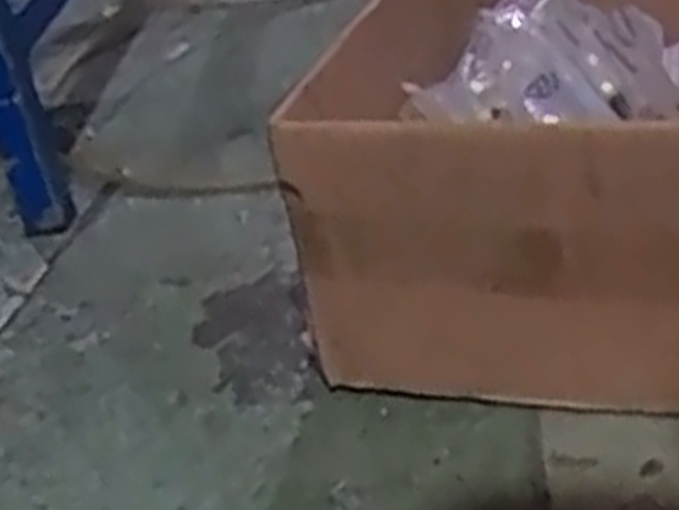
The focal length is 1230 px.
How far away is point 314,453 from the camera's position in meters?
0.770

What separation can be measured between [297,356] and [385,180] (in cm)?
19.1

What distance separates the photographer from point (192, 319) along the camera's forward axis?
0.914 m

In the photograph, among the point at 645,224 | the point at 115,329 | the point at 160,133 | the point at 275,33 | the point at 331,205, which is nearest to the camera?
the point at 645,224

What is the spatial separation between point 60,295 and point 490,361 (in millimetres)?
385

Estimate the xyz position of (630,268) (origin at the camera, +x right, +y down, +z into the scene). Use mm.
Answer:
(162, 7, 680)

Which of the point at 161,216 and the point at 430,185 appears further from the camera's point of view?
the point at 161,216

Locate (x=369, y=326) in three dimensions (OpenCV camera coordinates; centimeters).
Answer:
(1.9, 4.4, 77.1)

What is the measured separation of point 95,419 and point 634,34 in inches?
17.10

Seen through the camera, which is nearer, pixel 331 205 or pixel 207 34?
pixel 331 205

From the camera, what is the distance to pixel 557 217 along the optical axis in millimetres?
684

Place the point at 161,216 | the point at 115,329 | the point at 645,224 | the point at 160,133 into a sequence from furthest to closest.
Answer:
the point at 160,133
the point at 161,216
the point at 115,329
the point at 645,224

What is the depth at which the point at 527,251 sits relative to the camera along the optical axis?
702mm

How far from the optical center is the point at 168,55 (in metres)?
1.338

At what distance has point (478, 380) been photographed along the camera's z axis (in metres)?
0.759

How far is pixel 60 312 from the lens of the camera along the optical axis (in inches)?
37.54

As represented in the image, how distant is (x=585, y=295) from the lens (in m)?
0.702

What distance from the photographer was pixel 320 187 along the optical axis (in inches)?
28.47

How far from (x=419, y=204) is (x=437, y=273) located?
0.046 meters

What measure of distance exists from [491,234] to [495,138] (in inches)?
2.36

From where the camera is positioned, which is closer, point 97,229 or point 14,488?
point 14,488

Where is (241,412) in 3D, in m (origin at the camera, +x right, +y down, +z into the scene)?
(-0.064, 0.103, 0.811)

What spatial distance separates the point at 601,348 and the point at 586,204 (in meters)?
0.095
